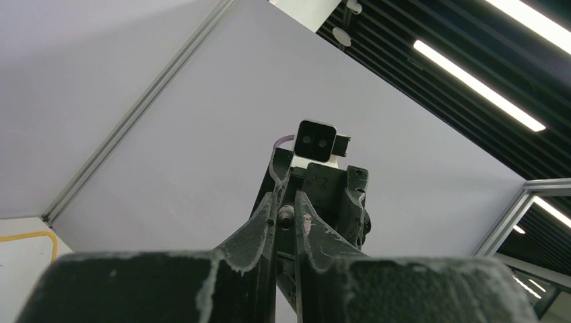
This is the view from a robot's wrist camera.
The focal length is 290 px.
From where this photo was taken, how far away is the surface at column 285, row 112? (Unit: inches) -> Around 33.9 in
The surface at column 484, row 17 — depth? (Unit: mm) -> Around 1780 mm
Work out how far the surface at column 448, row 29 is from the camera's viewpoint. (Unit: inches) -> Around 81.9 in
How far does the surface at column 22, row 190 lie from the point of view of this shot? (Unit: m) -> Around 0.738 m
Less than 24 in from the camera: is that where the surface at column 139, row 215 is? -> No
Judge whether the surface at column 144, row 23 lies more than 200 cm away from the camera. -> No
